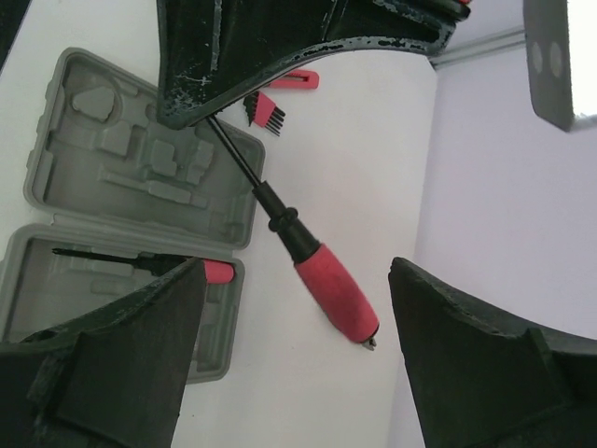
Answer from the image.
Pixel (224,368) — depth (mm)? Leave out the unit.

365

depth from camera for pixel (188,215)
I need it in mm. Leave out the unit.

349

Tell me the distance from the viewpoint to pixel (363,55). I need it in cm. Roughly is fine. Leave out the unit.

60

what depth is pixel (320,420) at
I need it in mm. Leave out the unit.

526

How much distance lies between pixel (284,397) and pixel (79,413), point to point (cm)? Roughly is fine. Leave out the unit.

44

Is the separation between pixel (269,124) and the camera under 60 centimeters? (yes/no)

Yes

